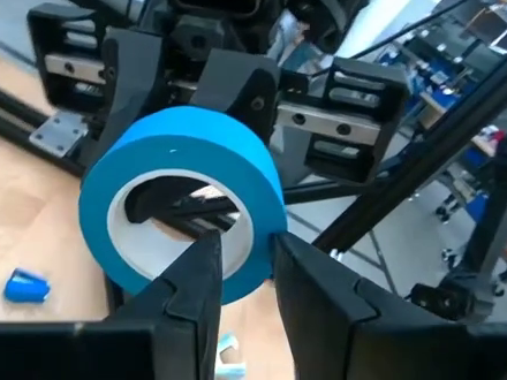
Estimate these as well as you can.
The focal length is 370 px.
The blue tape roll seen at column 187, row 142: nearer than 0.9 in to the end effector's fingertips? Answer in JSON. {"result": false}
